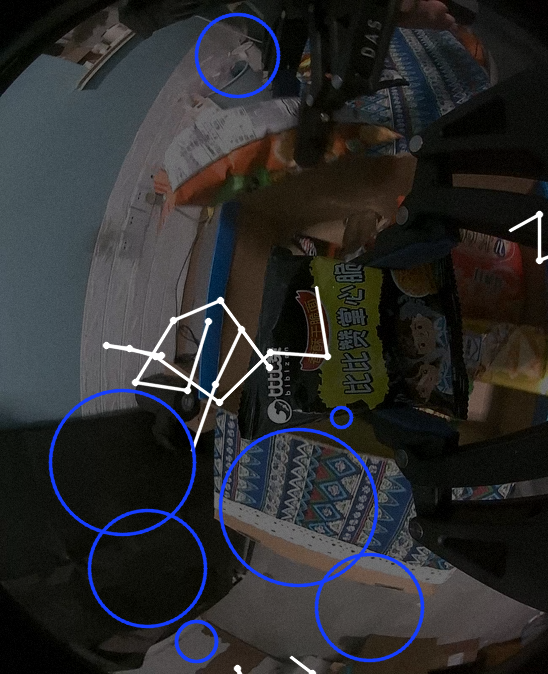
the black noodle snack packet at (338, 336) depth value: 0.10 m
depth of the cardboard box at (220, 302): 0.25 m
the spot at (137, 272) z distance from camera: 0.73 m
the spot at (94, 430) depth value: 0.55 m
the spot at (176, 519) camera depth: 0.39 m
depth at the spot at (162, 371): 0.88 m
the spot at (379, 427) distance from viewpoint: 0.09 m
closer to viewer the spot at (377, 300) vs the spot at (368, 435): the spot at (377, 300)
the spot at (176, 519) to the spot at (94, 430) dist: 0.37 m
